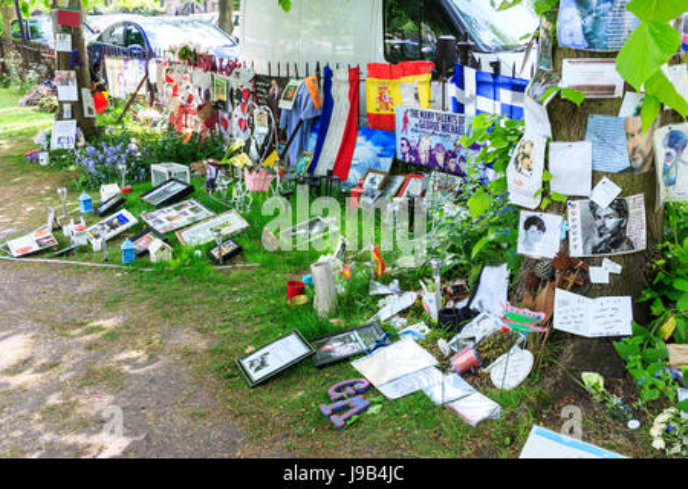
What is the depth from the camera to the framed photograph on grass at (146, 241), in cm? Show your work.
Edges: (135, 255), (165, 238)
Real span parallel to the image plane ≈ 34.2 cm
Apparent span = √((165 − 135)² + (255 − 238)²) = 34 px
Focal length ≈ 620 px
Distance = focal length × real span ÷ apparent span = 620 × 34.2 ÷ 34 = 623.6 cm
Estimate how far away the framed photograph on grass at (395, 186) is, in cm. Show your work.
Edges: (401, 174), (385, 198)
Real span parallel to the image plane ≈ 32.3 cm
Apparent span = √((401 − 385)² + (198 − 174)²) = 29 px
Distance = focal length × real span ÷ apparent span = 620 × 32.3 ÷ 29 = 690.6 cm
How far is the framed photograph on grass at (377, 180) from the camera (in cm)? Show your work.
Edges: (363, 179), (386, 179)
Real span parallel to the image plane ≈ 26.1 cm
Apparent span = 386 − 363 = 23 px
Distance = focal length × real span ÷ apparent span = 620 × 26.1 ÷ 23 = 703.6 cm
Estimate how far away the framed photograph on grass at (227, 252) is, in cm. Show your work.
Edges: (210, 259), (239, 244)
Real span parallel to the image plane ≈ 31.4 cm
Apparent span = √((239 − 210)² + (259 − 244)²) = 33 px
Distance = focal length × real span ÷ apparent span = 620 × 31.4 ÷ 33 = 589.9 cm
